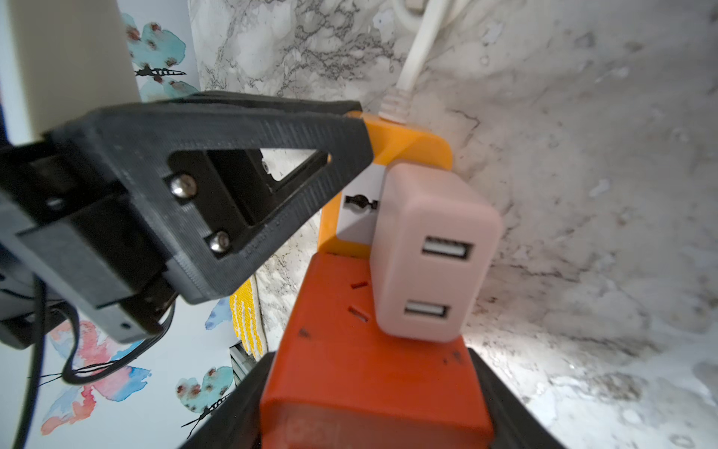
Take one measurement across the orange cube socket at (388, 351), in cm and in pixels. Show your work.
Physical size ≈ 5.6 cm
Endpoints: (278, 351), (467, 351)
Apparent size = 467 - 278 = 189 px
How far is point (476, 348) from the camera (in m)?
0.128
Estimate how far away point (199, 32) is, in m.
0.339
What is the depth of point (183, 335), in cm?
43.6
